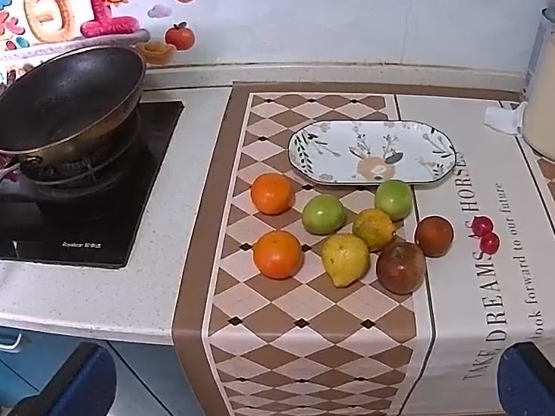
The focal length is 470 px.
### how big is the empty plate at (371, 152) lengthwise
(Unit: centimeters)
28.7 centimeters

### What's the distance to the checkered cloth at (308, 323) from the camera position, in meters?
0.573 meters

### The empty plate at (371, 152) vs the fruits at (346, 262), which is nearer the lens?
the fruits

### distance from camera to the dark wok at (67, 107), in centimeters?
78.7 centimeters

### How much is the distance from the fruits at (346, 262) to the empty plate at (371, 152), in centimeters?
26.2 centimeters

